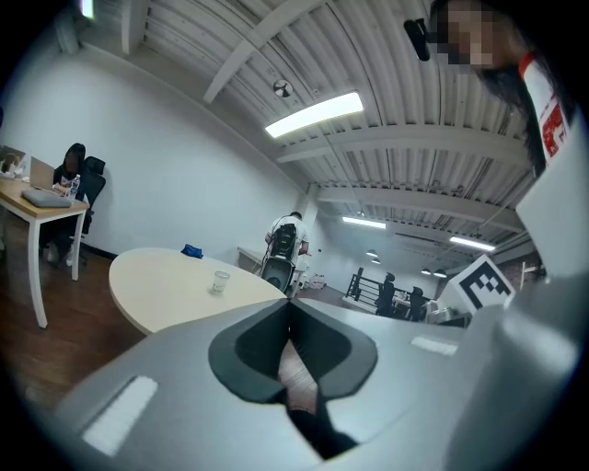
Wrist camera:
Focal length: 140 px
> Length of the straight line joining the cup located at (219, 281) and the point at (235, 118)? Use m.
about 2.36 metres
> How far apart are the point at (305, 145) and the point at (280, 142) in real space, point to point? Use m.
about 0.58 metres
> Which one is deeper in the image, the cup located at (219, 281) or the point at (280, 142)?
the point at (280, 142)
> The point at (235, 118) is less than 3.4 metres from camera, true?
yes
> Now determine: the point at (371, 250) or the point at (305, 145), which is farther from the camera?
the point at (371, 250)
